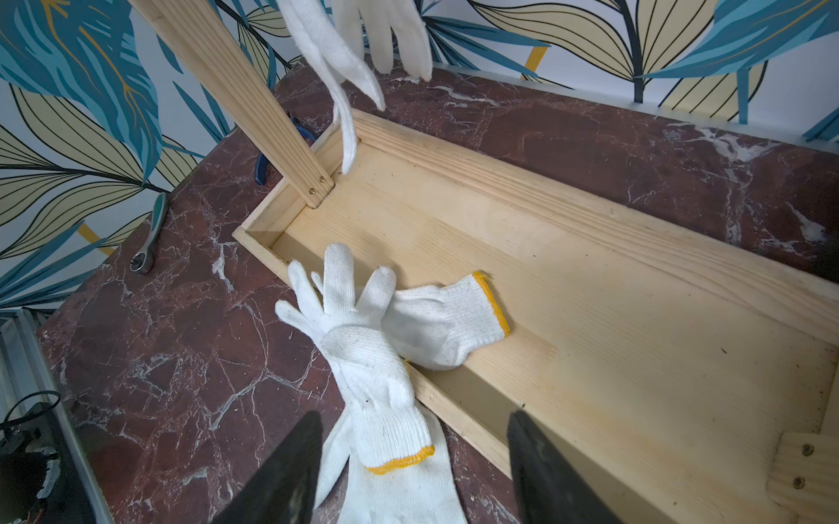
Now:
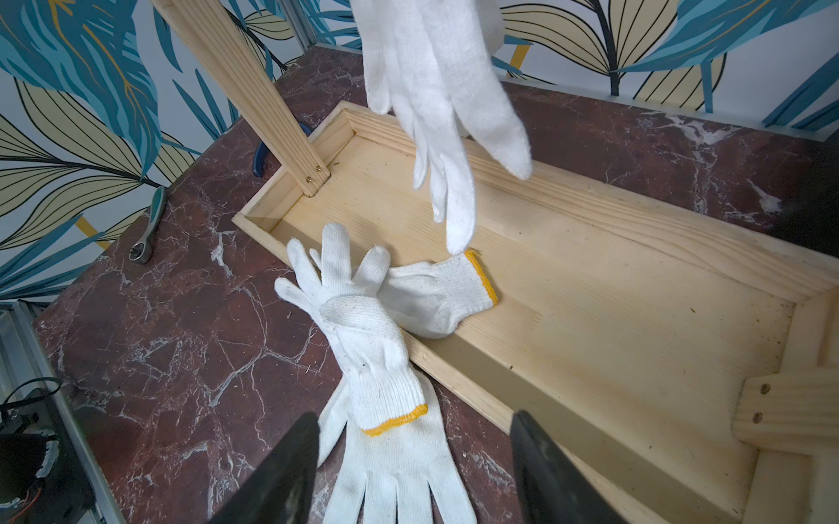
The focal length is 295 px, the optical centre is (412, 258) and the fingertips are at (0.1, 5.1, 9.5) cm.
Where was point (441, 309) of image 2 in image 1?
[449, 339]
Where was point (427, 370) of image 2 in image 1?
[434, 411]
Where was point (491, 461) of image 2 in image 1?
[501, 507]
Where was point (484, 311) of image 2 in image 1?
[495, 342]
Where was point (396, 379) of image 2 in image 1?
[401, 418]
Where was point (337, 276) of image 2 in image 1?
[340, 303]
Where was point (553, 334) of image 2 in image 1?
[570, 370]
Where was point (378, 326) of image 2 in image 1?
[382, 363]
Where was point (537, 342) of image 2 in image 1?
[552, 378]
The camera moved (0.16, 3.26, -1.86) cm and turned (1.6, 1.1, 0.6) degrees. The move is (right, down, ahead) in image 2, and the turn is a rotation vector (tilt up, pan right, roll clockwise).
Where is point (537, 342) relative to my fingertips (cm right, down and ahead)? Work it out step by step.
Match in image 1: (552, 378)
Lens distortion: small
With the camera's turn undone = (552, 378) rotated by (-1.6, -1.1, -0.6) degrees = (548, 385)
Parallax in y = 385 - 342 = 43 px
Pixels from centre = 385 - 258 = 127 px
Depth = (focal length * move down - pixels from centre * move ahead) / parallax = (295 * 3.26 - 127 * (-1.86)) / 43 = (961.7 - (-236.22)) / 43 = 1197.92 / 43 = 27.9 cm
Right of the camera ~ 11.9 cm
Down from the camera ~ 7.4 cm
Offset = (right, down, depth) - fingertips = (11.9, 7.4, 27.9) - (0.1, 5.1, 9.5) = (11.8, 2.3, 18.4) cm
Is that point where the fingertips would close? no
